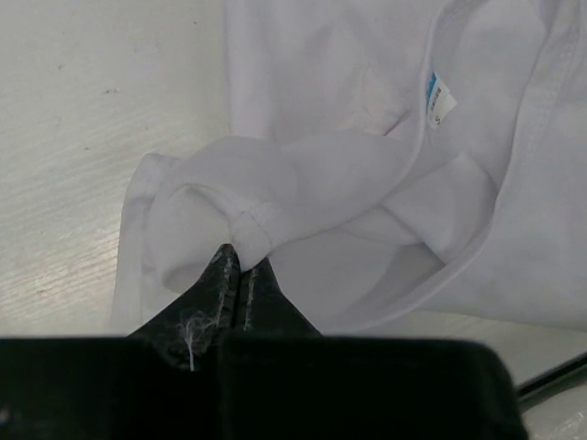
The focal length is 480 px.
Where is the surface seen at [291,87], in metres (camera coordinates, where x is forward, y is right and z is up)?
(0.259, -0.001, 0.072)

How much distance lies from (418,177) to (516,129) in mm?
55

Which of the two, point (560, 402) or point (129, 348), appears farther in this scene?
point (560, 402)

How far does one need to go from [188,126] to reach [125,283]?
0.091m

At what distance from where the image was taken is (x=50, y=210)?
0.251 m

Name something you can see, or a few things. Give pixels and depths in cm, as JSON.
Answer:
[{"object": "small blue label", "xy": [435, 98], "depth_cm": 26.2}]

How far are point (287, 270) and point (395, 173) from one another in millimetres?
74

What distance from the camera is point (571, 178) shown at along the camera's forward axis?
0.247 meters

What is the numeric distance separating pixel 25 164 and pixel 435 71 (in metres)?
0.229

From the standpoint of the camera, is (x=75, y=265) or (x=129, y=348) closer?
(x=129, y=348)

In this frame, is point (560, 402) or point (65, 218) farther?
point (560, 402)

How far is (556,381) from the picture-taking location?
0.908ft

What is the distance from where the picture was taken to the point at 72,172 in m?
0.253

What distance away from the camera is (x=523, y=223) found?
0.795ft

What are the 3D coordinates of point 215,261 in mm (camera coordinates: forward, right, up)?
(131, -21, -11)

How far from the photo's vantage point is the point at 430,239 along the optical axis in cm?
24.8

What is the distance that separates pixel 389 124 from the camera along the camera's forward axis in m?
0.267

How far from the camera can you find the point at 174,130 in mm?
261
